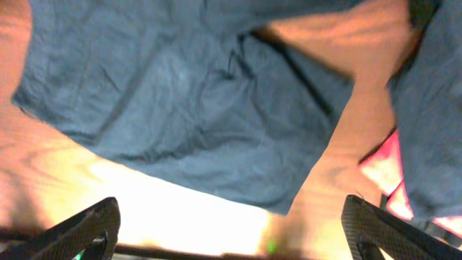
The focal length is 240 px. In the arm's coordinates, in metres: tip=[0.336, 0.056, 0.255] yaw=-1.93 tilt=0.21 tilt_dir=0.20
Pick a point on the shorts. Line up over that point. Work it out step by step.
Shorts: pixel (187, 108)
Spot straight below the gripper: (249, 107)
Error right in the image ≈ -0.096 m
Error up in the image ≈ -0.005 m
Image right, in the arm's axes = (cos(yaw), sin(yaw)) = (cos(-1.93), sin(-1.93)) = (-0.352, -0.936)
Image up, in the arm's axes = (-sin(yaw), cos(yaw)) = (0.936, -0.352)
Move = error right × image right + error up × image up = -0.096 × (-0.352, -0.936) + (-0.005) × (0.936, -0.352) = (0.029, 0.092) m
New position = tip + move = (0.336, 0.056) + (0.029, 0.092) = (0.365, 0.148) m
Length of the move = √(0.029² + 0.092²) = 0.096 m
Lined up before the move (within 0.02 m)? 0.096 ≥ 0.02, so no
